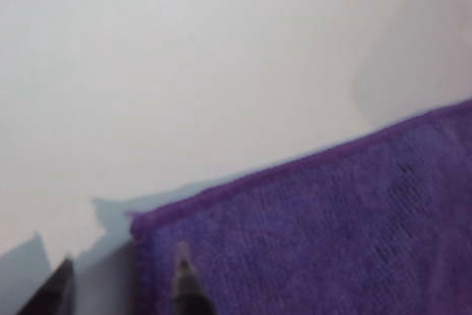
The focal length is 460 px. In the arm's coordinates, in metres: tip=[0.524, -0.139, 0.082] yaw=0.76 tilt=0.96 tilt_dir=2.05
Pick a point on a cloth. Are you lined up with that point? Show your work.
Cloth: at (358, 238)
Going straight down, the gripper lands at: (90, 279)
Gap right in the picture: about 0.092 m
Gap up in the picture: about 0.016 m
Picture right, in the arm's axes = (cos(yaw), sin(yaw)) = (cos(0.76), sin(0.76)) = (0.725, 0.689)
Picture up, in the arm's axes = (-sin(yaw), cos(yaw)) = (-0.689, 0.725)
Move = gap right * picture right + gap up * picture up = 0.092 * (0.725, 0.689) + 0.016 * (-0.689, 0.725) = (0.056, 0.075) m
Goal = tip + move = (0.524, -0.139) + (0.056, 0.075) = (0.580, -0.064) m
Distance to move = sqrt(0.056^2 + 0.075^2) = 0.094 m
Lined up (within 0.02 m)? 0.094 >= 0.02, so no
